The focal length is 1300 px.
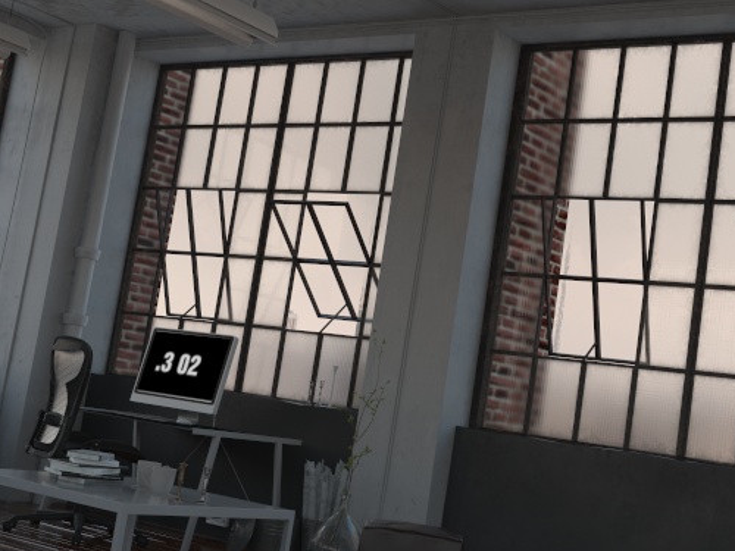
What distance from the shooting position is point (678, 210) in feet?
22.6

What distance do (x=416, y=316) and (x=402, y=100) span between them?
1527 millimetres

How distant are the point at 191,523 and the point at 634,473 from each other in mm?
2395

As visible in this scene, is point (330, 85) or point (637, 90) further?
point (330, 85)

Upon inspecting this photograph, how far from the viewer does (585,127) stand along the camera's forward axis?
7.31m

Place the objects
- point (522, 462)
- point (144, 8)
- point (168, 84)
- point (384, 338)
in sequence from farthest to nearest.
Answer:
1. point (168, 84)
2. point (144, 8)
3. point (384, 338)
4. point (522, 462)

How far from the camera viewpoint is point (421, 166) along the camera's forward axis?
24.8ft

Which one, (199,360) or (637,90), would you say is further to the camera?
(199,360)

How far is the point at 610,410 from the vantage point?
6.93 meters

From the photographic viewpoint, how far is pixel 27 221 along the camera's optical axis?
905 centimetres

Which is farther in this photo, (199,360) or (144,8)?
(144,8)

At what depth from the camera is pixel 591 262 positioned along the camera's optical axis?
23.3 feet

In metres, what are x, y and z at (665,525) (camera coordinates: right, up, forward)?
(1.48, -1.24, 6.48)

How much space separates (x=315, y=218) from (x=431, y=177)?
93cm

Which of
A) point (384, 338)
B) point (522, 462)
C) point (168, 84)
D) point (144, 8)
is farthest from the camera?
point (168, 84)

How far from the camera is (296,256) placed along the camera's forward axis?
840 centimetres

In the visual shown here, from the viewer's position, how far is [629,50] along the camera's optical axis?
7.23m

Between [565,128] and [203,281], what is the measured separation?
290cm

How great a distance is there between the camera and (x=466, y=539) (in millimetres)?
7126

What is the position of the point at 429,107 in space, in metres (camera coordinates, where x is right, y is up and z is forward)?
(0.37, 0.98, 7.59)

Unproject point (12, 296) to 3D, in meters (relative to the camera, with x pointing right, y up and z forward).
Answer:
(-2.42, -0.14, 9.00)

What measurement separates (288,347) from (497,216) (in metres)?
1.69

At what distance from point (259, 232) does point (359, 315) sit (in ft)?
2.92
